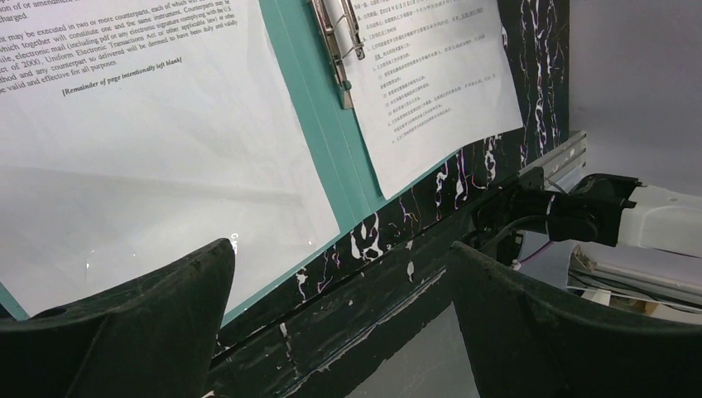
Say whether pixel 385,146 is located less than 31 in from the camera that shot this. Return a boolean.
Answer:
True
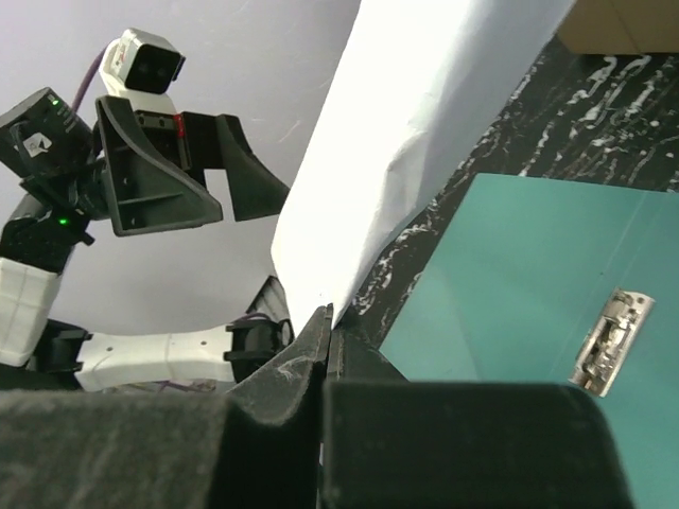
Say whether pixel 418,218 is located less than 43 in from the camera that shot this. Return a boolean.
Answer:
True
